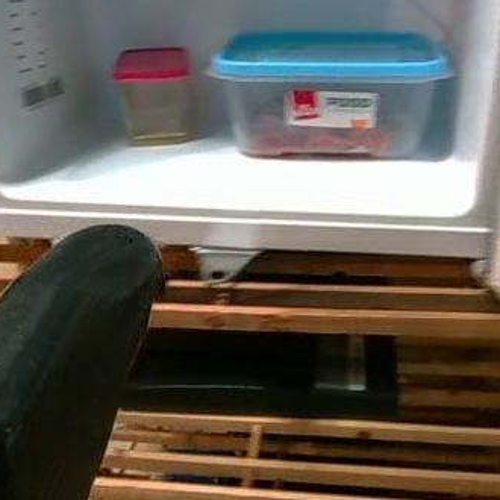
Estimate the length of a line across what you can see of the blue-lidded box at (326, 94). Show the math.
True size: about 16.3 cm
Edge pixels: (226, 94), (434, 94)
Size in the image = 434 - 226 = 208 px
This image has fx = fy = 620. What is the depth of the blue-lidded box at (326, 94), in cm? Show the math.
Distance = focal length * true size / size in the image = 620 * 16.3 / 208 = 48.6 cm
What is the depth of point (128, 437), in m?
0.608
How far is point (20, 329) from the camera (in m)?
0.065
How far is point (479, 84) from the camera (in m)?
0.406
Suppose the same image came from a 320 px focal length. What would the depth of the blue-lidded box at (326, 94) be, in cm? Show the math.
Distance = focal length * true size / size in the image = 320 * 16.3 / 208 = 25.1 cm
